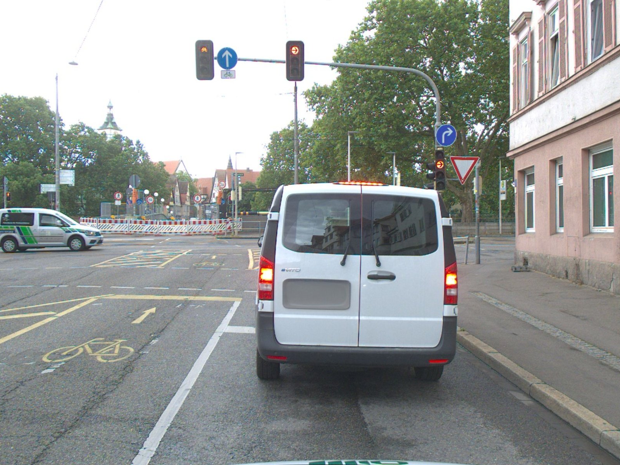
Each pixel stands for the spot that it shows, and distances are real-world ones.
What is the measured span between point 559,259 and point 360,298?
11002 mm

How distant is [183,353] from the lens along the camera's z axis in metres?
7.68

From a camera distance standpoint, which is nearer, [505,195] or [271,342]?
[271,342]

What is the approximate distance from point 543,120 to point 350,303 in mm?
12102

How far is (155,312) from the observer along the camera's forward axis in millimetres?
10852

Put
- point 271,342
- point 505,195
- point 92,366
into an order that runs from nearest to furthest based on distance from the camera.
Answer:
point 271,342
point 92,366
point 505,195

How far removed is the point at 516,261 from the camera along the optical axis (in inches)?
645

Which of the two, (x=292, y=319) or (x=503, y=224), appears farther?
(x=503, y=224)

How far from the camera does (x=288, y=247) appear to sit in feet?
16.9

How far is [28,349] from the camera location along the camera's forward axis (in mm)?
7782

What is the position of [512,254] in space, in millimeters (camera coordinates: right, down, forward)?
(5441, 567, 16695)

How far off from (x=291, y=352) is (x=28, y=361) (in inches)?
141

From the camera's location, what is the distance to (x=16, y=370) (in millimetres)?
6675

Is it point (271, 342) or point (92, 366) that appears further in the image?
point (92, 366)

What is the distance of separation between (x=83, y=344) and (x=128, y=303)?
3.85 metres

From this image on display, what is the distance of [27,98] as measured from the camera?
4495cm

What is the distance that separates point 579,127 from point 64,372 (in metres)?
11.2

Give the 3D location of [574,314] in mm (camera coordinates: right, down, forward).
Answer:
(4581, 1355, 10734)

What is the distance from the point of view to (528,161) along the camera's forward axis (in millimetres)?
15425

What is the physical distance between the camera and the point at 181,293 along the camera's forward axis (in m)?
13.6

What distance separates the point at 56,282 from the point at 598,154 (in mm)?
12685

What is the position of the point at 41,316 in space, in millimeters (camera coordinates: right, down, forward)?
(-4319, 1292, 10200)

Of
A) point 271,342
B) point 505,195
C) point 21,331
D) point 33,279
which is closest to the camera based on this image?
point 271,342
